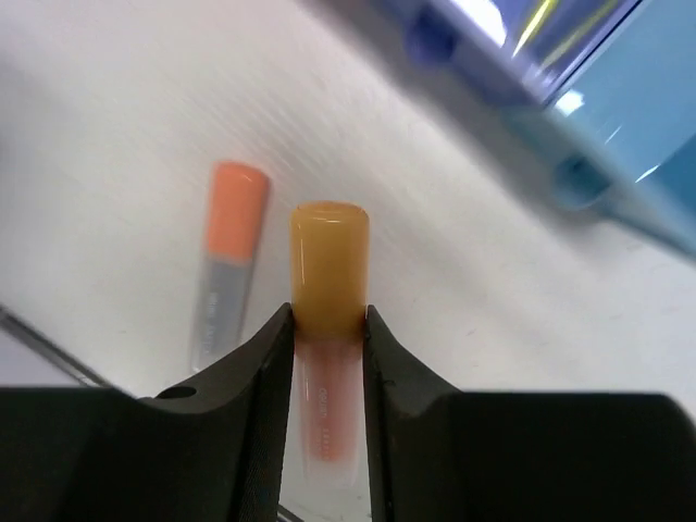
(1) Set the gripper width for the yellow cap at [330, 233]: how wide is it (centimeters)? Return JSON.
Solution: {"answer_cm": 2.5}
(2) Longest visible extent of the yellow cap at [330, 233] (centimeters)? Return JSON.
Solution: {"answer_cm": 4.4}
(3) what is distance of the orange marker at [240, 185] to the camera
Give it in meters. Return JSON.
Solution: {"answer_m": 0.190}
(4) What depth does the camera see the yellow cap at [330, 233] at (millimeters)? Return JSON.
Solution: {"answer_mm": 129}
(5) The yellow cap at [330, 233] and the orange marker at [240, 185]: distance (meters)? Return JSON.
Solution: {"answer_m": 0.078}
